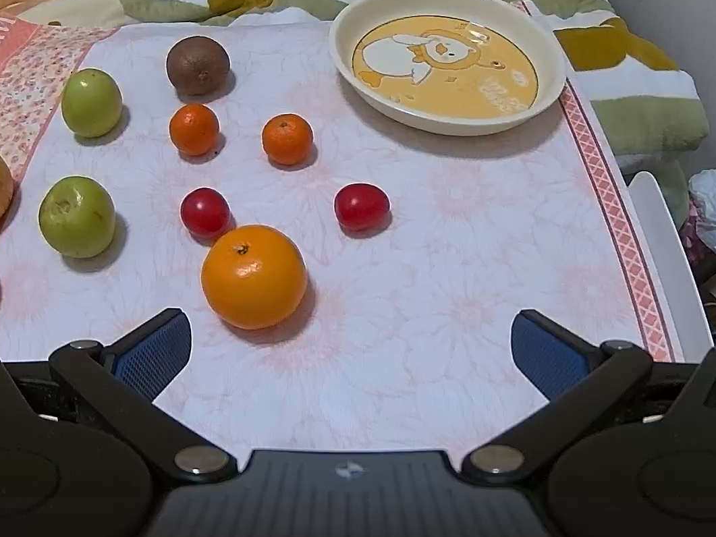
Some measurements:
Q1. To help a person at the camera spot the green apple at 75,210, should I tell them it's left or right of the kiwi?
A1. left

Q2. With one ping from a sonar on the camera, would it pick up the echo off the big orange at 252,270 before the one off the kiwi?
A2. yes

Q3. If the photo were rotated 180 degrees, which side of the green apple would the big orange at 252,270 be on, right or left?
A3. left

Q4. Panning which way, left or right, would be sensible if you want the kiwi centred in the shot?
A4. left

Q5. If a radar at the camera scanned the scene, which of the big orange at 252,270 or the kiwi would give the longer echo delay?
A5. the kiwi

